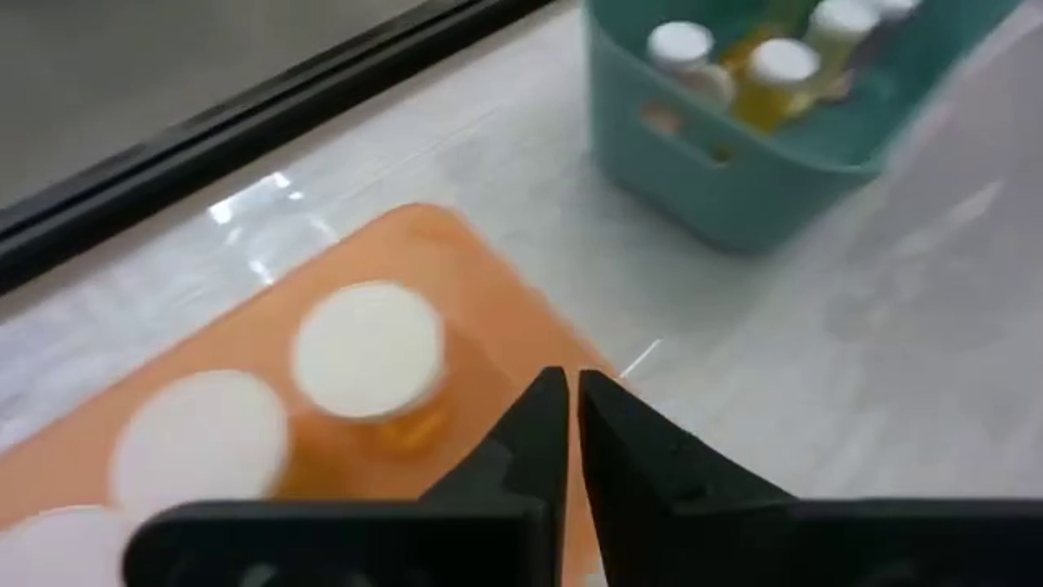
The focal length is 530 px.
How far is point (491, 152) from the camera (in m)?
0.291
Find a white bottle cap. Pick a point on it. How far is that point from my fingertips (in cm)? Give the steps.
Where the fingertips would meet: pixel (575, 391), depth ≈ 11.0 cm
White bottle cap: pixel (678, 39), depth ≈ 24.5 cm
Ahead = object depth − fingertip depth = 24.5 − 11.0 = 13.5 cm
Right of the fingertips ≈ 6.1 cm
Down from the fingertips ≈ -14.0 cm
Straight-line distance = √(ahead² + right² + down²) = √(13.5² + 6.1² + (-14.0)²) = 20.4 cm
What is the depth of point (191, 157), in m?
0.264
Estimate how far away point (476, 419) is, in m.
0.228
